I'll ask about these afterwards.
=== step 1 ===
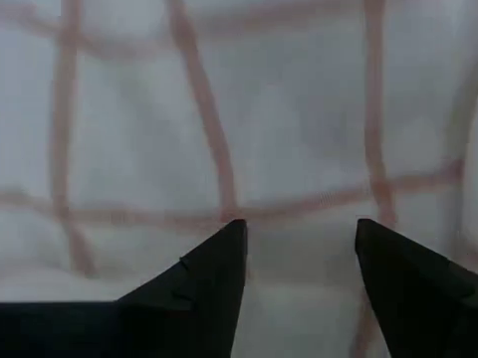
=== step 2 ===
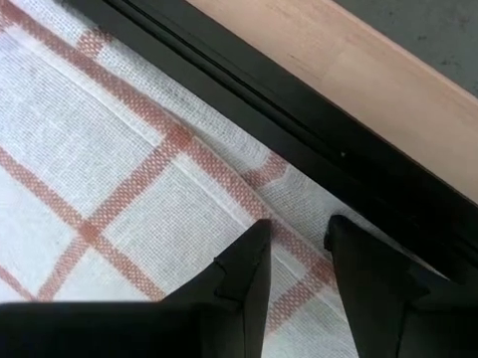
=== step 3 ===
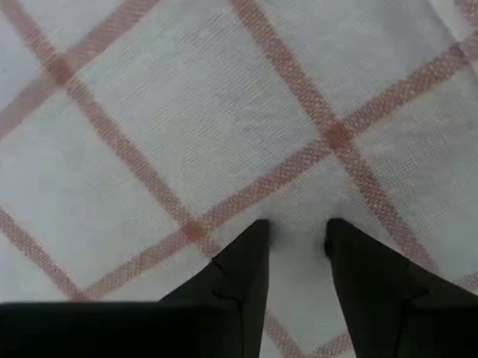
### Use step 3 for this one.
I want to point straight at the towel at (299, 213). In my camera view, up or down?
It has to go up to point at the towel at (299, 213).

